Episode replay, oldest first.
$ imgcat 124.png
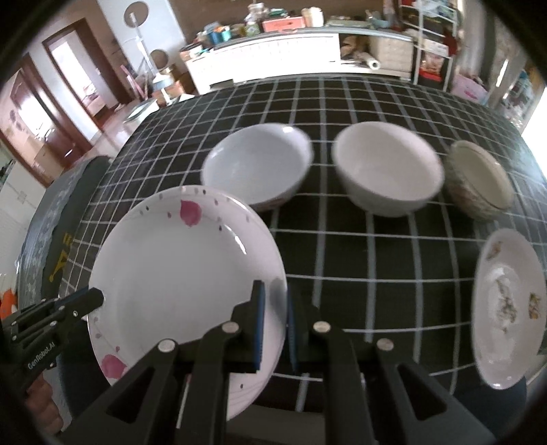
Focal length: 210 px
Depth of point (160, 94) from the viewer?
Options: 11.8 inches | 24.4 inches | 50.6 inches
50.6 inches
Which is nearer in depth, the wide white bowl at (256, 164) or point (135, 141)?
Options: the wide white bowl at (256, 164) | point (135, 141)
the wide white bowl at (256, 164)
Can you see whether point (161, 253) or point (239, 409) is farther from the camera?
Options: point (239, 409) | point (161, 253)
point (161, 253)
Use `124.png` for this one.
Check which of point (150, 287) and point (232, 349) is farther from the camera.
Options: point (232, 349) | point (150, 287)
point (150, 287)
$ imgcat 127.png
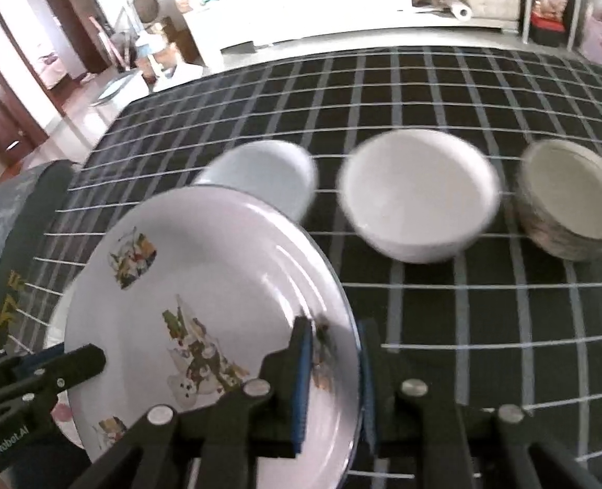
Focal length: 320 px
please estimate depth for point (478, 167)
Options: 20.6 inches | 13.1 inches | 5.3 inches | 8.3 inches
8.3 inches
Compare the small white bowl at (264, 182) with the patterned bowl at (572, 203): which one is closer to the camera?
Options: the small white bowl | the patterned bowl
the patterned bowl
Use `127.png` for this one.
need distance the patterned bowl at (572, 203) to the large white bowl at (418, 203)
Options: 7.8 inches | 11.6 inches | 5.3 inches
5.3 inches
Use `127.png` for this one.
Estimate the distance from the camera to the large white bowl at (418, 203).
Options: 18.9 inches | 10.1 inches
10.1 inches
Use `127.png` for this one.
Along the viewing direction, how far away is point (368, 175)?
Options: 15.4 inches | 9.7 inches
9.7 inches
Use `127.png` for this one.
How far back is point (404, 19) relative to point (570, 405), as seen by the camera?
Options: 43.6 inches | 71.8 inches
43.6 inches
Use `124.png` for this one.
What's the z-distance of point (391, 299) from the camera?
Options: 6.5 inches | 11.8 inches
6.5 inches
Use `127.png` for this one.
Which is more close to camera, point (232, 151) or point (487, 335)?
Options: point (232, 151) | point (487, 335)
point (487, 335)
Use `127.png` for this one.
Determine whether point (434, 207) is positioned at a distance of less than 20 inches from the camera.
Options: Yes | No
Yes
